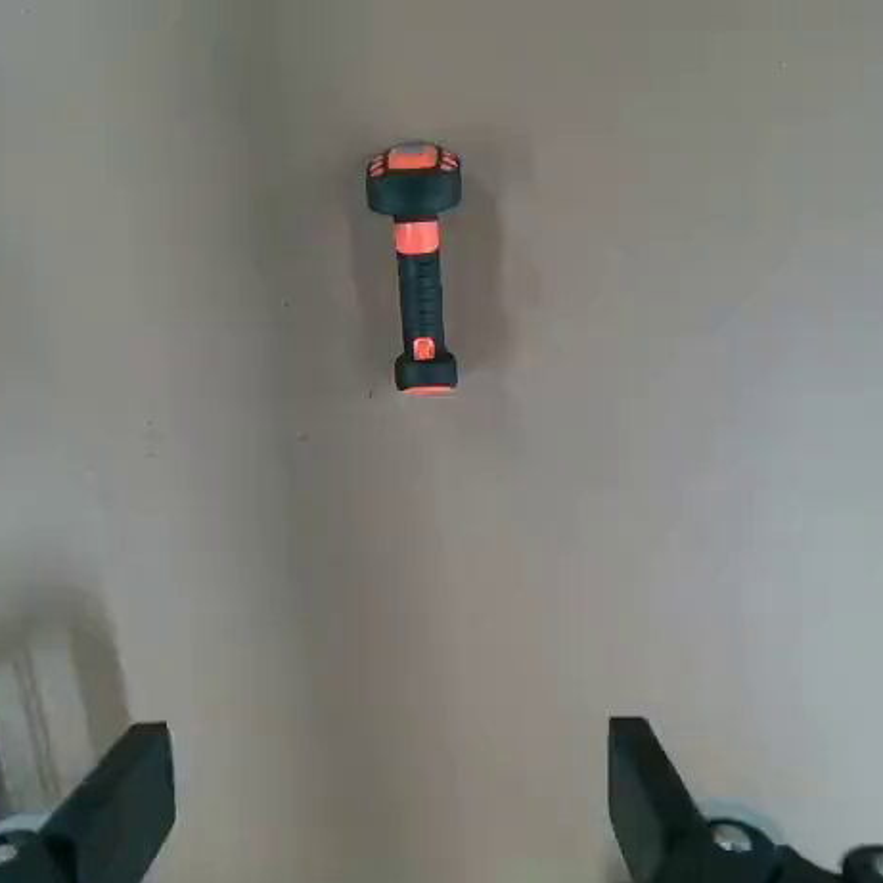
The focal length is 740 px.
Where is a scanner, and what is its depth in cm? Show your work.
Location: (416, 263)
Edge pixels: (412, 142), (412, 391)
Span in pixels = 391 − 142 = 249 px
True span ≈ 18.0 cm
Distance from the camera = focal length × true span ÷ span in pixels = 740 × 18.0 ÷ 249 = 53.5 cm
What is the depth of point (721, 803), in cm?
69.0
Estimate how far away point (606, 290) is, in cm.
60.6
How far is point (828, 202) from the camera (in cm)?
59.1
